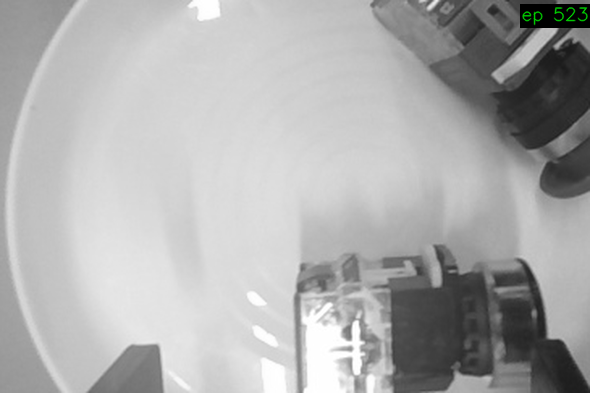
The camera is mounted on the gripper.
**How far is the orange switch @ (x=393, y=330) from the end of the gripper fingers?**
1.4 centimeters

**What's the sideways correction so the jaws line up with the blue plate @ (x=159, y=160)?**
left: 5.6 centimeters

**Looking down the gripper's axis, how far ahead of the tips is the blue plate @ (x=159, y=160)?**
1.9 centimeters

